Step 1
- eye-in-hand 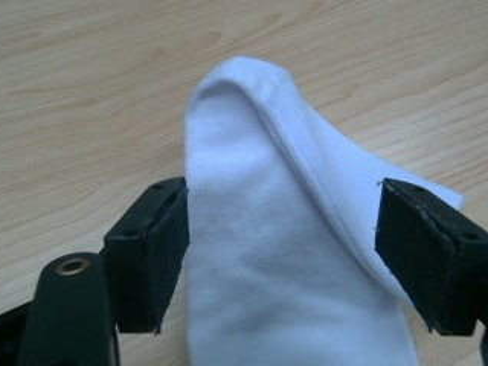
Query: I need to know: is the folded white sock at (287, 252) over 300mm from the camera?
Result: No.
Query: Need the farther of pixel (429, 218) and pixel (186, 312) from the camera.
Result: Pixel (186, 312).
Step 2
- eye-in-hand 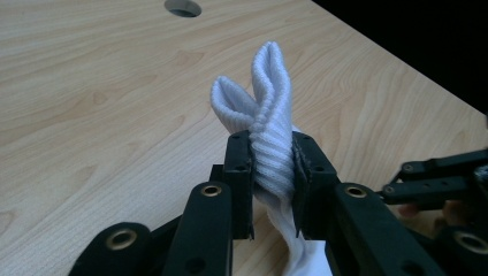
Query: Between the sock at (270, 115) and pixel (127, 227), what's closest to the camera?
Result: Pixel (127, 227).
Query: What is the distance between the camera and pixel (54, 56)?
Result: Roughly 232mm.
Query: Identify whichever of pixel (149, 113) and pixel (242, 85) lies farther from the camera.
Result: Pixel (242, 85).
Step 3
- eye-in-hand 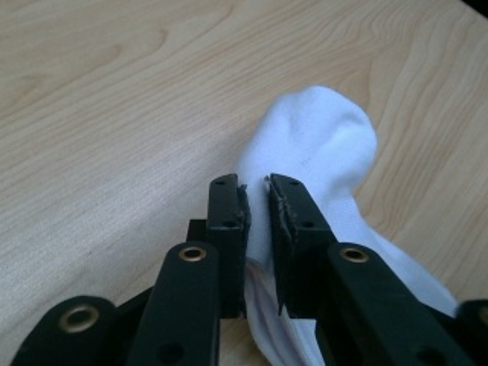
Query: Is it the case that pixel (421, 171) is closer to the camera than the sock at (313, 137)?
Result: No.
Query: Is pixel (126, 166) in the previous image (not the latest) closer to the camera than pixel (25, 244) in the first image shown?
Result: No.
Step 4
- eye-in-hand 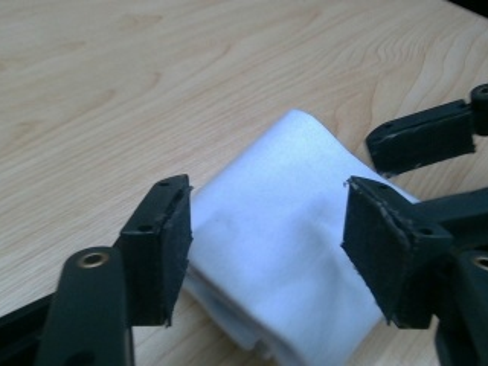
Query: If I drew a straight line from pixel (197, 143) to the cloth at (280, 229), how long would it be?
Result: Roughly 96mm.
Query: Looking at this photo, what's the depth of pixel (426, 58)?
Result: Roughly 283mm.
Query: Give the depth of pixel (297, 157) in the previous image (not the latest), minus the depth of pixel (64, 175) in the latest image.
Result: -36mm.
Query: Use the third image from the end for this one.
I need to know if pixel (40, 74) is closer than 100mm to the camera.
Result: No.
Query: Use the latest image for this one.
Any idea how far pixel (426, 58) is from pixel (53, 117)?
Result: Roughly 288mm.
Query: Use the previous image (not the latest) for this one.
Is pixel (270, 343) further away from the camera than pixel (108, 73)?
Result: No.
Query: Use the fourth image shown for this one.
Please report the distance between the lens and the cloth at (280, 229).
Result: Roughly 102mm.
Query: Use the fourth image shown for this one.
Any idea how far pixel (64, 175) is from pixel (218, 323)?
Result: Roughly 102mm.
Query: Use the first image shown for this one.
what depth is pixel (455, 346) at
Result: Roughly 127mm.
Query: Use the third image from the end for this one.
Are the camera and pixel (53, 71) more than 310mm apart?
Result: No.
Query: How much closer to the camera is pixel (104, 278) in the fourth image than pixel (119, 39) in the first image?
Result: 178mm.
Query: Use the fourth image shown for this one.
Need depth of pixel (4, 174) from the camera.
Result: Roughly 153mm.
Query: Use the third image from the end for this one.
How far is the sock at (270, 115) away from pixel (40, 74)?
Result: Roughly 228mm.
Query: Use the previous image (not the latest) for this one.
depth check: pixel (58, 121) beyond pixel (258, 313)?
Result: Yes.
